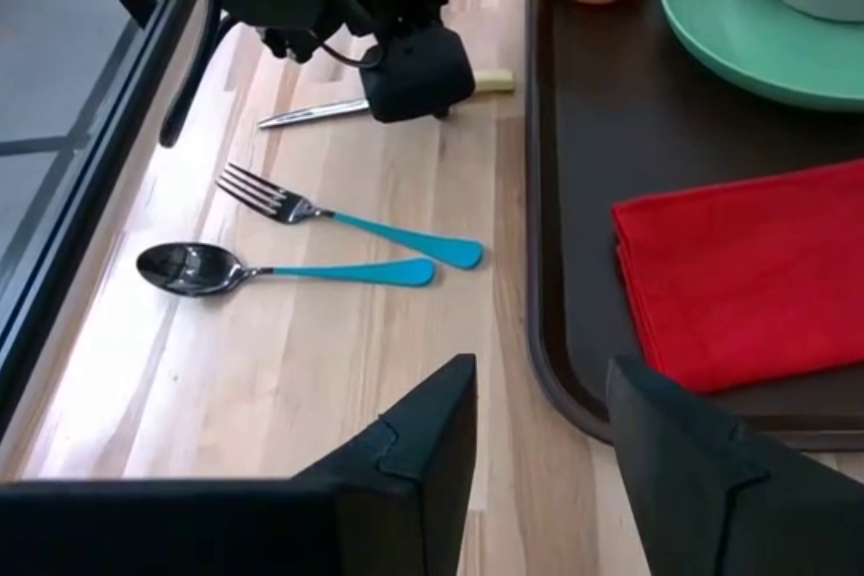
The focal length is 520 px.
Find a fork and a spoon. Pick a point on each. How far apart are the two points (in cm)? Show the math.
Fork: at (280, 205), depth ≈ 37.7 cm
Spoon: at (191, 269), depth ≈ 34.3 cm
Offset across the image ≈ 6.6 cm
Depth offset = 37.7 - 34.3 = 3.4 cm
Straight-line distance = √(offset across the image² + depth offset²) = √(6.6² + 3.4²) = 7.4 cm
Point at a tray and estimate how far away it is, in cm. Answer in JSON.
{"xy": [644, 128], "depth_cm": 36.1}
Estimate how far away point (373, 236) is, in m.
0.35
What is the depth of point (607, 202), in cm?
33.7
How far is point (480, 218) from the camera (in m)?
0.35
